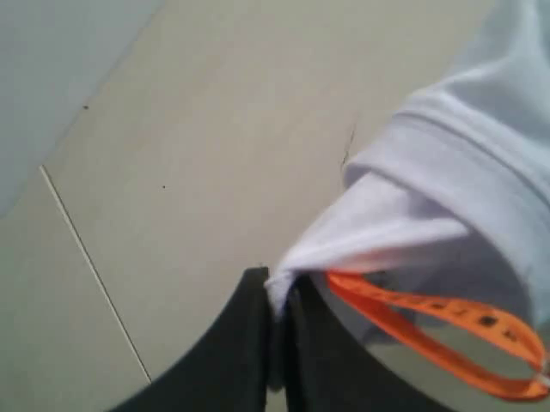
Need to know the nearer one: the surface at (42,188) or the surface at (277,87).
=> the surface at (277,87)
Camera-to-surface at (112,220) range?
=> around 59 centimeters
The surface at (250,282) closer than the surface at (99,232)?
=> yes
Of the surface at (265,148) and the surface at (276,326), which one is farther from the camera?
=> the surface at (265,148)
